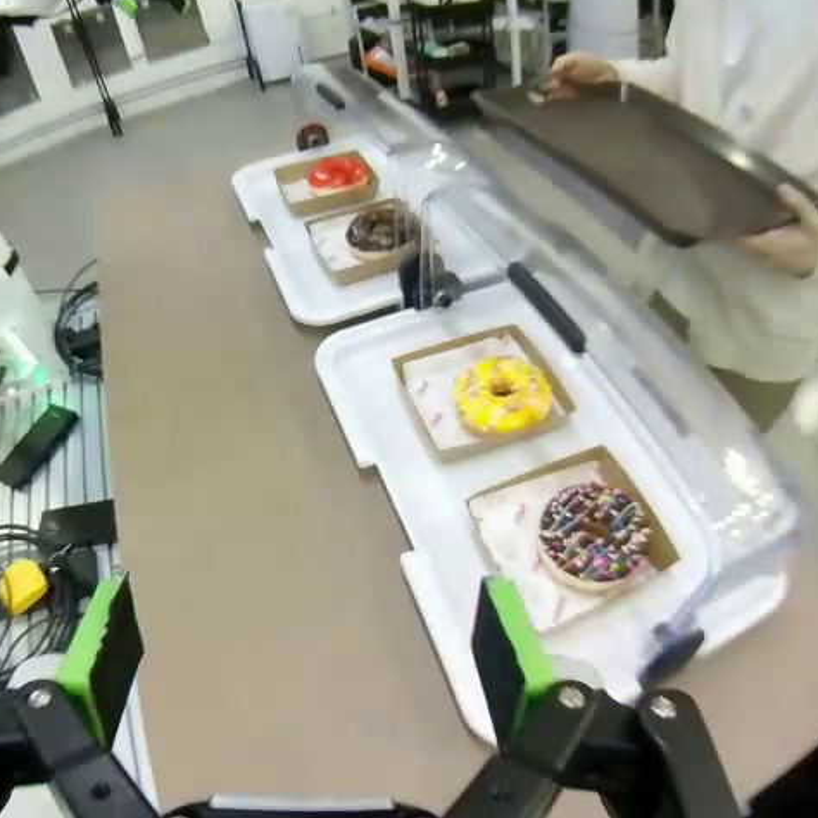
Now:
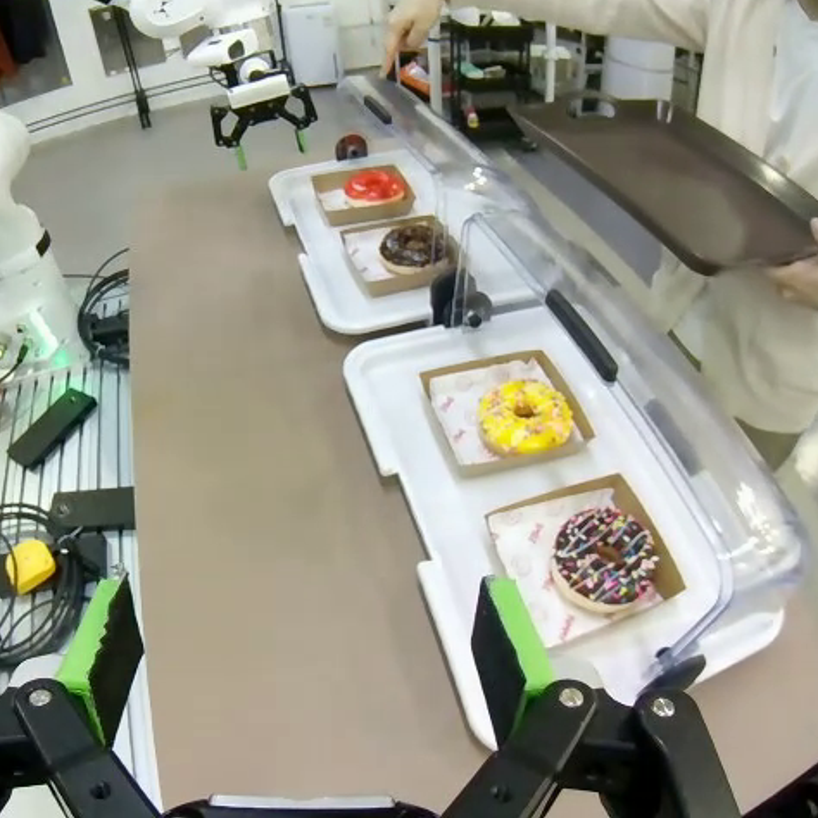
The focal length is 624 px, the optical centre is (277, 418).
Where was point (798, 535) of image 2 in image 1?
[792, 498]
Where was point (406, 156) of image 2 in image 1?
[365, 140]
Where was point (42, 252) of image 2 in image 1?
[10, 272]
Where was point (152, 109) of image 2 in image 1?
[122, 117]
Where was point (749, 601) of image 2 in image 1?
[748, 567]
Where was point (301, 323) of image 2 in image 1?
[271, 318]
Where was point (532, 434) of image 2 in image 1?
[510, 412]
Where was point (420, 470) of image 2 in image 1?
[398, 458]
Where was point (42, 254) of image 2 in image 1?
[11, 273]
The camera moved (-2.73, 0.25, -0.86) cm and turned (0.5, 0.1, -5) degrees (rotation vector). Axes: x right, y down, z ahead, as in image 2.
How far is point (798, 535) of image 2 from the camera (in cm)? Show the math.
Match in image 1: (792, 498)
Lens distortion: too large to triangulate
Estimated depth: about 29.6 cm
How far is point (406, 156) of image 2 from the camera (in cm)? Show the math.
Match in image 1: (365, 140)
Lens distortion: too large to triangulate
Estimated depth: about 102.1 cm
